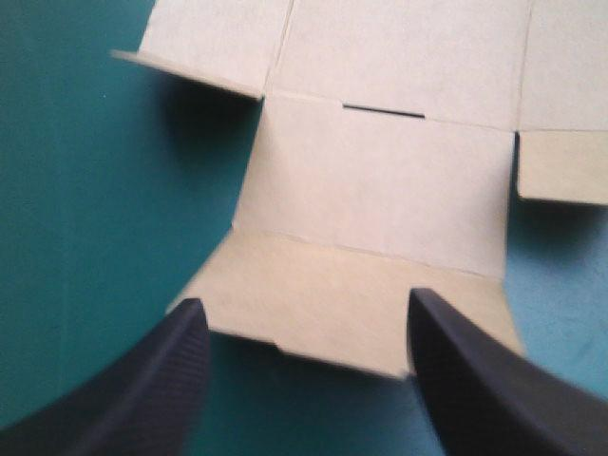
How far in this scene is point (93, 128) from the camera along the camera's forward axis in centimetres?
36.9

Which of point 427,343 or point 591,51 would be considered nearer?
point 427,343

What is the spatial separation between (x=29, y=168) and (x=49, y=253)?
0.240ft

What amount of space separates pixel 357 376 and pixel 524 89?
0.227 meters

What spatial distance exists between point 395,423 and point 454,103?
0.709ft

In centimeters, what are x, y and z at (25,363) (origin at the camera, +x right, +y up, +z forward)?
(-18.4, -10.6, 31.7)

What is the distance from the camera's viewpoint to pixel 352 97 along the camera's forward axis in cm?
34.8

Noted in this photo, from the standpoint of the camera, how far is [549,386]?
0.073 m

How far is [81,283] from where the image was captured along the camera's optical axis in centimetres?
33.0

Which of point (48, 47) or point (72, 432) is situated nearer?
point (72, 432)

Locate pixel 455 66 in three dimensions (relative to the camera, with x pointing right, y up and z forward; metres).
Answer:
(0.113, 0.101, 0.345)

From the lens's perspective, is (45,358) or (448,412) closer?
(448,412)

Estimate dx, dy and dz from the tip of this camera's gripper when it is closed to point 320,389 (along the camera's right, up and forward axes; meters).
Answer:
(0.011, -0.081, 0.168)

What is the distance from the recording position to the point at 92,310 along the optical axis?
32.2cm

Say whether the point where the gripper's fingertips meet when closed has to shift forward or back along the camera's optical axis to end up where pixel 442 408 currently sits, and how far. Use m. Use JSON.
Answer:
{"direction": "back", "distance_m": 0.024}

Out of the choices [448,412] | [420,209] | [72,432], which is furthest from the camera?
[420,209]

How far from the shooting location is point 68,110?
37.8cm

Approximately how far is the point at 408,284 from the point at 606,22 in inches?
9.53

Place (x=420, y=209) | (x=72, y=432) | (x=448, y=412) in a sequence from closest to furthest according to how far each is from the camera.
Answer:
(x=72, y=432), (x=448, y=412), (x=420, y=209)

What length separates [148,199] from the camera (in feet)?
1.128

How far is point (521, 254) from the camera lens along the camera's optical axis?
0.299 meters

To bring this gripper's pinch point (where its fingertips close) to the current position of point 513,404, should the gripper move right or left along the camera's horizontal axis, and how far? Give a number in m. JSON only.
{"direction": "right", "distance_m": 0.029}

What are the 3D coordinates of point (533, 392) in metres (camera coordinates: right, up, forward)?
(0.035, -0.028, 0.071)

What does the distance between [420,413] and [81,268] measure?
244 millimetres

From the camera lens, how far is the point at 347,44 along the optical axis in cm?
36.2

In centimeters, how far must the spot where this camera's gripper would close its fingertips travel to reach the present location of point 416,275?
18.9

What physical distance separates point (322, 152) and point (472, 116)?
108mm
